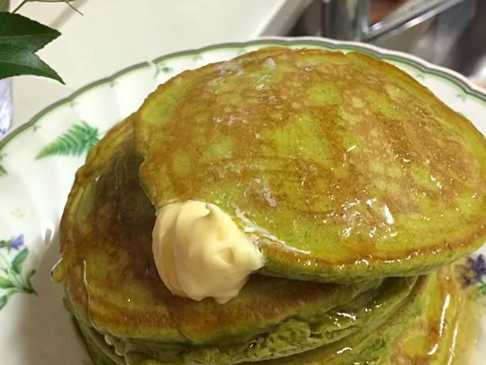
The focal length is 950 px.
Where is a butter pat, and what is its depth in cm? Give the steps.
Pixel: (202, 251)
Opposite edges: (156, 216), (244, 283)
Size in pixels = sqrt((244 - 156)**2 + (283 - 216)**2) = 111 px
Actual size ~ 3.3 cm
Depth = focal length * actual size / size in pixels = 950 * 3.3 / 111 = 28.2 cm
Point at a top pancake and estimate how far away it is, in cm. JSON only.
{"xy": [325, 163], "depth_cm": 30.2}
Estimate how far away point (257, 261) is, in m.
0.285
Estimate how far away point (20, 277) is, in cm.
37.8
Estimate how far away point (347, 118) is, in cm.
31.5
